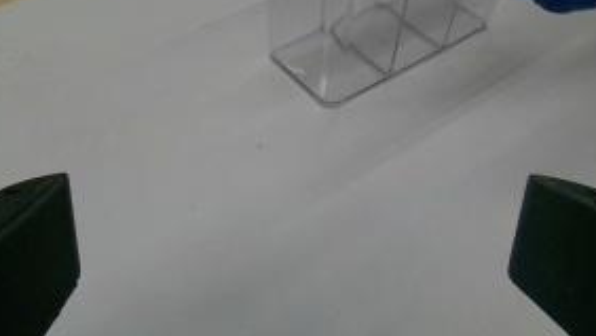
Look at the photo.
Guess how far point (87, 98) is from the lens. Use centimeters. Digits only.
25.5
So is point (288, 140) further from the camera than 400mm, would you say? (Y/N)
N.
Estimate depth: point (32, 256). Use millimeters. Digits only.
71
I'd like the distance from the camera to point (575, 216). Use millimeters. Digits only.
85
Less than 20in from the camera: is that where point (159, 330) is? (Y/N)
Y.
